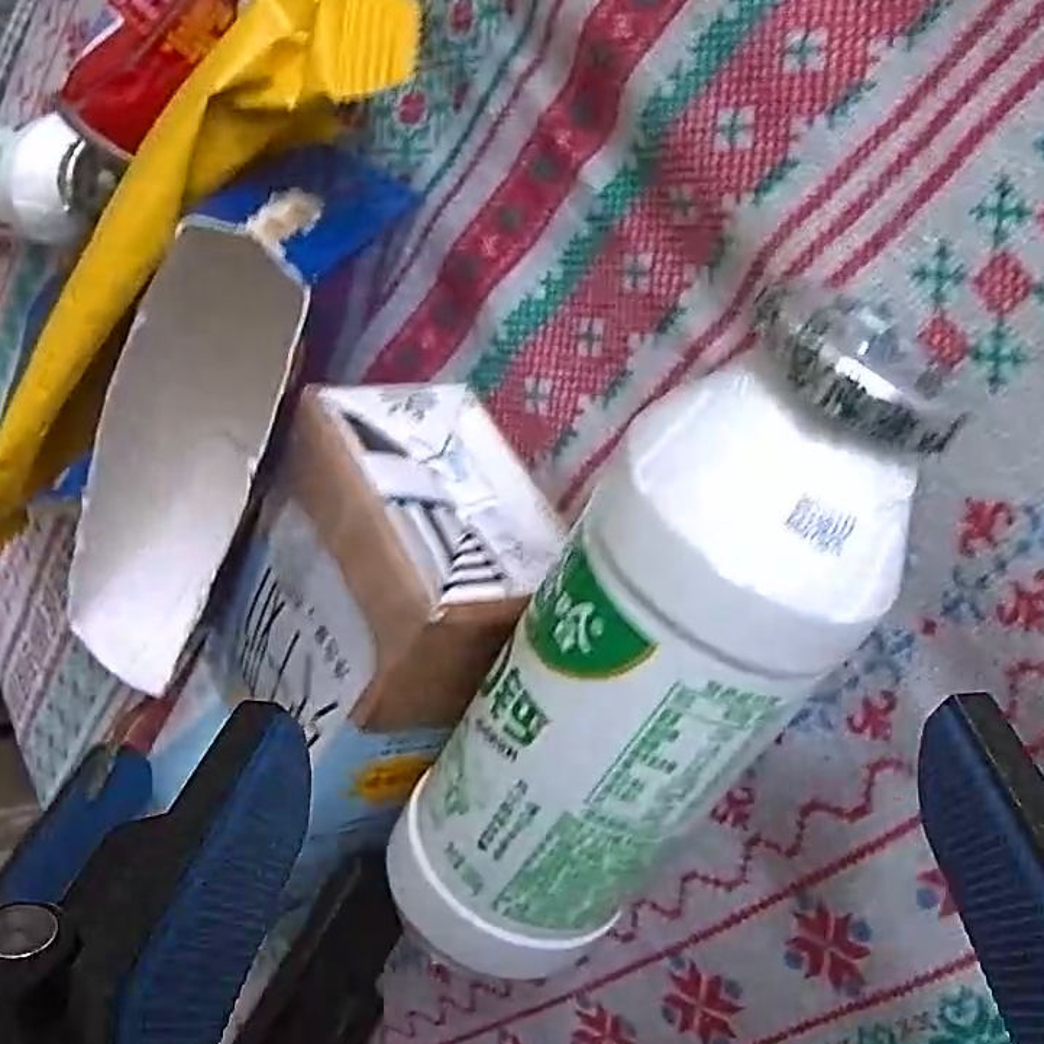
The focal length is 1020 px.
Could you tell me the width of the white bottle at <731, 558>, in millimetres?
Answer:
Approximately 33 millimetres
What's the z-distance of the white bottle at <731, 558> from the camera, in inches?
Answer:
Approximately 4.0 inches
